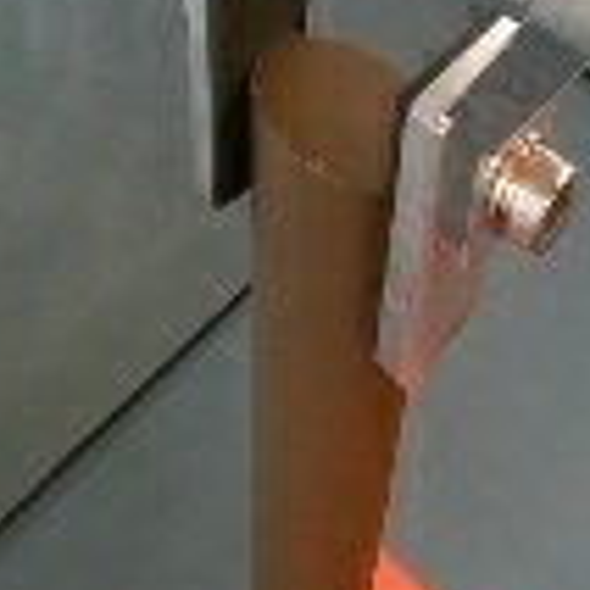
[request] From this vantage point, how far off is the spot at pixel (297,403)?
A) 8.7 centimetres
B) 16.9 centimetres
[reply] B
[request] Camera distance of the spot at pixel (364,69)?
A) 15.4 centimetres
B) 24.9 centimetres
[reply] A
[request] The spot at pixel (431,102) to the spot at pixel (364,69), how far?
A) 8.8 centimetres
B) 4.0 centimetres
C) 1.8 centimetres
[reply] B
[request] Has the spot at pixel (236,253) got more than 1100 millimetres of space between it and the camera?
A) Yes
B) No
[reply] B
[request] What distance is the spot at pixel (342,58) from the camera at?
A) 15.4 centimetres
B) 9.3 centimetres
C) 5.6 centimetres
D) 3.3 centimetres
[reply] A
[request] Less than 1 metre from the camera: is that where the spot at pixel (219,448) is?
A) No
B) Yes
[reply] B
